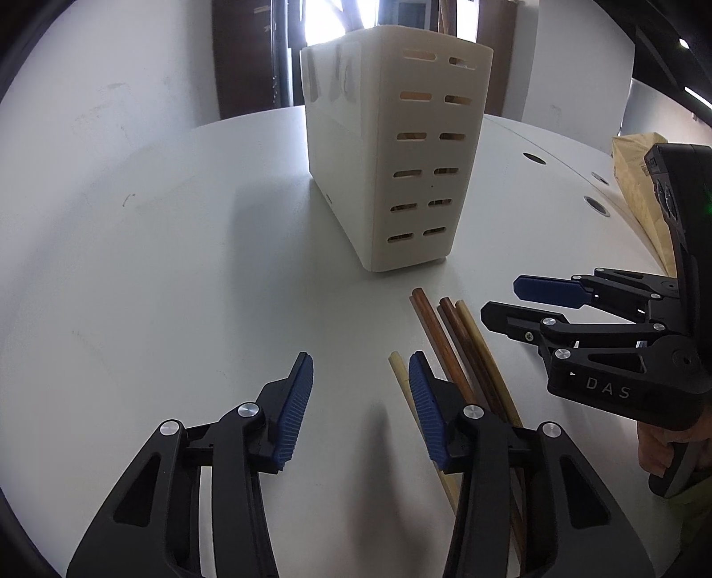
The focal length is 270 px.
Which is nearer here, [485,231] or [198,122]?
[485,231]

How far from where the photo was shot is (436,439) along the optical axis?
0.074 meters

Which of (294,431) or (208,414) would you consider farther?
(208,414)

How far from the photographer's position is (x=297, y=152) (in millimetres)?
372

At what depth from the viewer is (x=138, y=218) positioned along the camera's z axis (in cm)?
26.1

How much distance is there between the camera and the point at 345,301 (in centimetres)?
18.4

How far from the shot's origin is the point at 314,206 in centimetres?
26.3

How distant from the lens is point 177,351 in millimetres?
150

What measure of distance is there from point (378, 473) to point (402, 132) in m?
0.172

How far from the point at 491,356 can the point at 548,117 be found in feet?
8.554

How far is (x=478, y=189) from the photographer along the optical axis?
1.020ft

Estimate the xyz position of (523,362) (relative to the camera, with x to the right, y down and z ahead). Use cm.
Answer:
(10.8, 4.5, 15.5)

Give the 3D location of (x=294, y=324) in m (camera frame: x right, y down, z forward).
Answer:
(-0.042, 0.020, 0.170)

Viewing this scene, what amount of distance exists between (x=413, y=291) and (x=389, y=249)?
3.4 centimetres

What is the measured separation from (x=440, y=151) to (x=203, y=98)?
1878 millimetres

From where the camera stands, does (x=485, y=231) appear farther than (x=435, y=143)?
Yes

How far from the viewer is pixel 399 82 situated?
0.331ft
